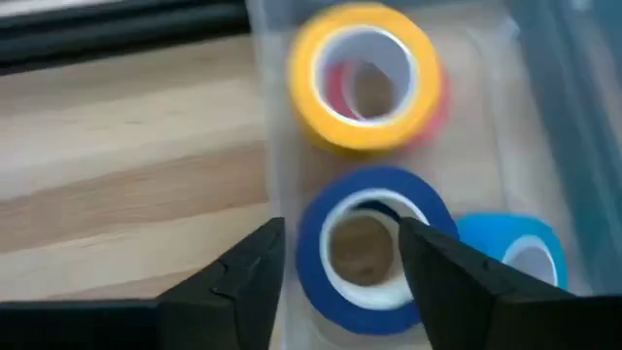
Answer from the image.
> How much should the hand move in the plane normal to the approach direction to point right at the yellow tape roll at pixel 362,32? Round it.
1 cm right / 7 cm up
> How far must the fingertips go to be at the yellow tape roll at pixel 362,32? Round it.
8 cm
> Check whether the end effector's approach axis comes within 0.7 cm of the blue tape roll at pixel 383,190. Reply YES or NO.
NO
